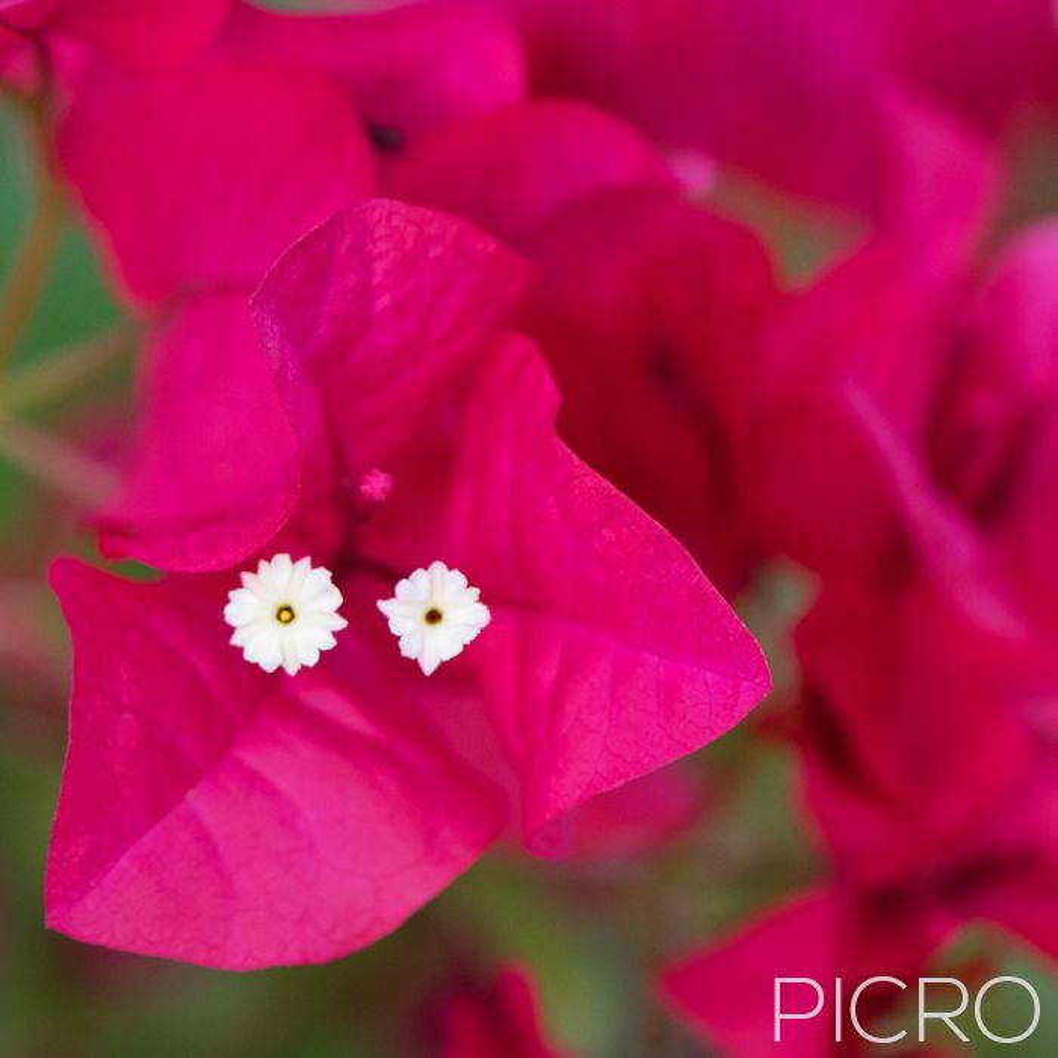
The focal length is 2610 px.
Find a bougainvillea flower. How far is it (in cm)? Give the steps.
Position in the image: (369, 715)
Edges: (176, 951), (550, 383)
Size in the image = √((550 - 176)² + (951 - 383)²) = 680 px
Physical size ≈ 4.1 cm
Distance = focal length × physical size / size in the image = 2610 × 4.1 / 680 = 15.7 cm
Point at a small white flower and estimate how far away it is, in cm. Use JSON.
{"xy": [284, 614], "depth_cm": 15.6}
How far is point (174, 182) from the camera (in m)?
0.185
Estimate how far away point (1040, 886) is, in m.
0.189
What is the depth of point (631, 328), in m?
0.189
